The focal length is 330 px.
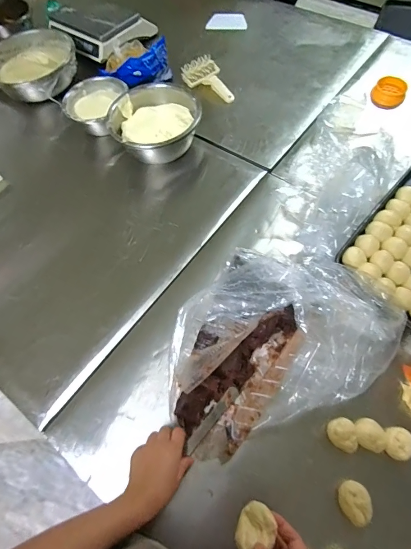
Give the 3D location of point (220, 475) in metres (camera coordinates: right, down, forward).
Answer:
(0.026, 0.358, 0.587)

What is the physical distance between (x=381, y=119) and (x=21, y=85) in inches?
44.71

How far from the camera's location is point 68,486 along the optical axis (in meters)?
1.294

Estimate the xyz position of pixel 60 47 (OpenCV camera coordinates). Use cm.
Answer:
(-51.5, -80.7, 116.9)

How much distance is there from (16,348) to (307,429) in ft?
2.013

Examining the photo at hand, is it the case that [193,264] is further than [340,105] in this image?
No

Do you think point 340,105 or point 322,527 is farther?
point 340,105

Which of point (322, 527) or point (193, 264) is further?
point (193, 264)

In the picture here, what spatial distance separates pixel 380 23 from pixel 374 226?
1.602 m

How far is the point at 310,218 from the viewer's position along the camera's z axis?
0.779m

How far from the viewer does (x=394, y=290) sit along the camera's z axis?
0.668m

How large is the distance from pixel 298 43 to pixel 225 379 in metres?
1.204

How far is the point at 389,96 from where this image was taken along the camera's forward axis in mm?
1010

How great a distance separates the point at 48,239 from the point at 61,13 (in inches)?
38.12

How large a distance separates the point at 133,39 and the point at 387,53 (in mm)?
884

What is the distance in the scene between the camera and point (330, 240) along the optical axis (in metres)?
0.713

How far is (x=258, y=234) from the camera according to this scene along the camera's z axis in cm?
80.6

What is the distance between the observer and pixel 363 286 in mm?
638

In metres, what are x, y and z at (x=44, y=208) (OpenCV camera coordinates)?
(-0.437, -0.178, 0.892)

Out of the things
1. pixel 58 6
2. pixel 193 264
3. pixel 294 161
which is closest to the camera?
pixel 193 264

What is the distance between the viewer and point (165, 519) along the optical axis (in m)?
0.557

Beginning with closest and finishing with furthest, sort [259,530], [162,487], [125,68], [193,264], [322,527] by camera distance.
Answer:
[259,530] < [162,487] < [322,527] < [193,264] < [125,68]

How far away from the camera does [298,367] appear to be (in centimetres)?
63.0
